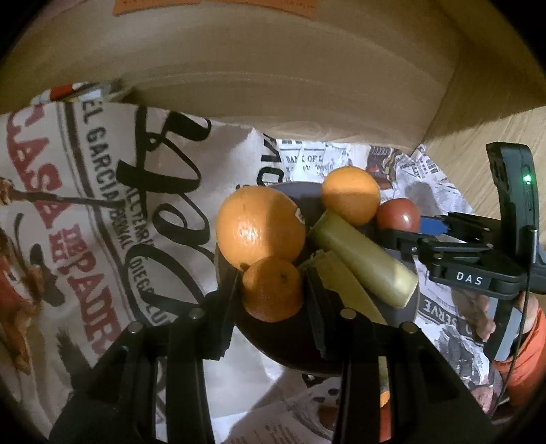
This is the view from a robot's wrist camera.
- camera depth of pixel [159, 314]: 0.128 m
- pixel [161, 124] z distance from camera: 0.116 m
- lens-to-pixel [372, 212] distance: 0.189 m
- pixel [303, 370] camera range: 0.106 m
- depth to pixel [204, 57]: 0.153 m
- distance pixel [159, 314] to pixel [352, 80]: 0.329 m
